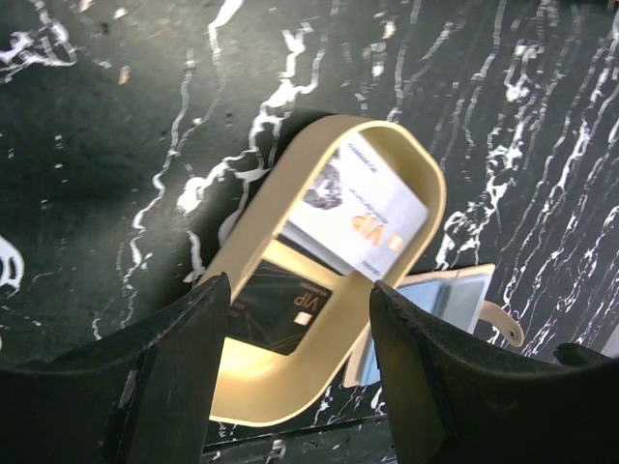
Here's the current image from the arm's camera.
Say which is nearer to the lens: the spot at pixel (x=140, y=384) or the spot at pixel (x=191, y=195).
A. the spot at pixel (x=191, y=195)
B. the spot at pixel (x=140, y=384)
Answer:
B
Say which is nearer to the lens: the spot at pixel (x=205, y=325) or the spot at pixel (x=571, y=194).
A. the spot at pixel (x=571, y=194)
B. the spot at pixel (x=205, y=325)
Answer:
B
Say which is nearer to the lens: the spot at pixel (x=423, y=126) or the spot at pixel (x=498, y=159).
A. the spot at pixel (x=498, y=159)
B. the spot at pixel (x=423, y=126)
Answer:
B
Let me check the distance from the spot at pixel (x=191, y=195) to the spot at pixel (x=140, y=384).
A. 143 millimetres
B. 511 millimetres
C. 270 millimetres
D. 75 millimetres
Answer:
A
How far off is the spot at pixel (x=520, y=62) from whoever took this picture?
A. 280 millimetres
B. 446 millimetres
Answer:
A
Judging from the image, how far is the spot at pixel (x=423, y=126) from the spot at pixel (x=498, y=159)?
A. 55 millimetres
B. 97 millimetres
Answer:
B
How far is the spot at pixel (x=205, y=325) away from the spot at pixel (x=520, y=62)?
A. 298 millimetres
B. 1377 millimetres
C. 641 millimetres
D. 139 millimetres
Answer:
A
